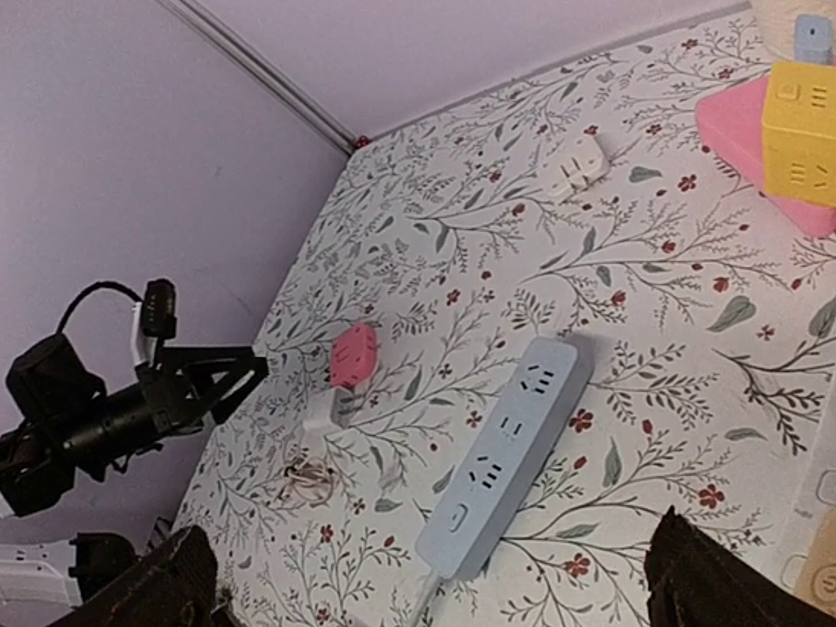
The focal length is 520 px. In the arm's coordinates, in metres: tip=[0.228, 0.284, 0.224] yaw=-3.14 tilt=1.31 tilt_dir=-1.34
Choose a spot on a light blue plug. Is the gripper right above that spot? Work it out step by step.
Light blue plug: pixel (813, 29)
Spot straight below the gripper: (705, 610)
Offset right in the picture: about 0.227 m
Offset up in the picture: about 0.267 m
Picture right, in the arm's axes = (cos(yaw), sin(yaw)) = (cos(-3.14), sin(-3.14)) = (-1.000, -0.002)
Picture up, in the arm's axes = (-sin(yaw), cos(yaw)) = (0.002, -1.000)
Move = offset right * picture right + offset up * picture up = 0.227 * (-1.000, -0.002) + 0.267 * (0.002, -1.000) = (-0.226, -0.267) m
New position = tip + move = (0.228, 0.284) + (-0.226, -0.267) = (0.002, 0.017) m
Length of the move = sqrt((-0.226)^2 + (-0.267)^2) = 0.350 m
Lined up (within 0.02 m)? 0.350 >= 0.02, so no
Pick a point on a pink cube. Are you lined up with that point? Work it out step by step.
Pink cube: pixel (356, 348)
Spot straight below the gripper: (705, 610)
Offset right in the picture: about -0.258 m
Offset up in the picture: about 0.304 m
Picture right, in the arm's axes = (cos(yaw), sin(yaw)) = (cos(-3.14), sin(-3.14)) = (-1.000, -0.002)
Picture up, in the arm's axes = (-sin(yaw), cos(yaw)) = (0.002, -1.000)
Move = offset right * picture right + offset up * picture up = -0.258 * (-1.000, -0.002) + 0.304 * (0.002, -1.000) = (0.259, -0.303) m
New position = tip + move = (0.228, 0.284) + (0.259, -0.303) = (0.487, -0.019) m
Length of the move = sqrt(0.259^2 + (-0.303)^2) = 0.399 m
Lined up (within 0.02 m)? 0.399 >= 0.02, so no
